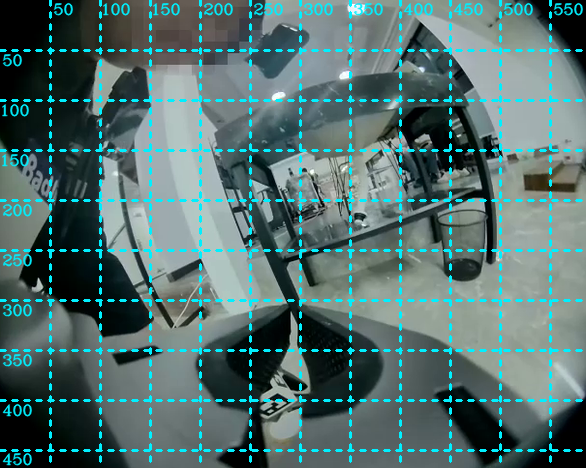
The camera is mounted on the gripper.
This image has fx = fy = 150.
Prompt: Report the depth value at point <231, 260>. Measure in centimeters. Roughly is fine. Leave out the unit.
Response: 83

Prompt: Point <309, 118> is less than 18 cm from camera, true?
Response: Nope

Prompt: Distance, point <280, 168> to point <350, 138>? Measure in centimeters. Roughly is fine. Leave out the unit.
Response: 565

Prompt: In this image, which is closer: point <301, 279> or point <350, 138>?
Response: point <350, 138>

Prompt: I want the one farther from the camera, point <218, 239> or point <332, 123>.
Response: point <218, 239>

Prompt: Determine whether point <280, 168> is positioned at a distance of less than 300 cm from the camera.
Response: Nope

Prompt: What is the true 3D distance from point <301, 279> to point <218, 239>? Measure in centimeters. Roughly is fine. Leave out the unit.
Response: 57

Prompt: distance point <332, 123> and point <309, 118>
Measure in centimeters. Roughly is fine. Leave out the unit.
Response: 7

